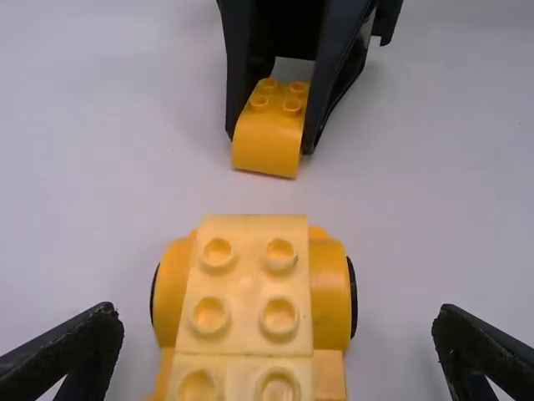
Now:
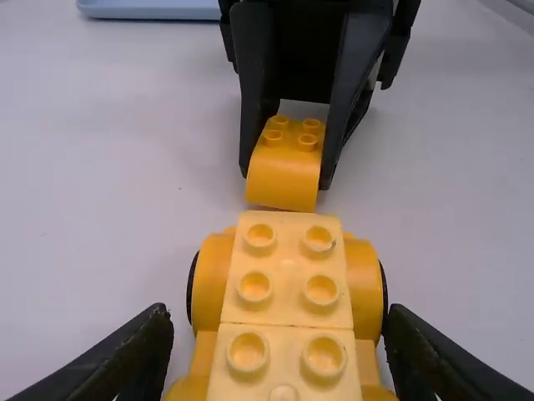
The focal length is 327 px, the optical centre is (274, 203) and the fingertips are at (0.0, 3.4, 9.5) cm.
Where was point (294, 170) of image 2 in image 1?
[277, 137]
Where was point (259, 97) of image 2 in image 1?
[244, 61]
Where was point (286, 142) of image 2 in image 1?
[271, 108]
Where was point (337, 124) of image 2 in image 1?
[320, 91]
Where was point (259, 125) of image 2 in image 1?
[245, 90]
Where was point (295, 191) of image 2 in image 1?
[278, 158]
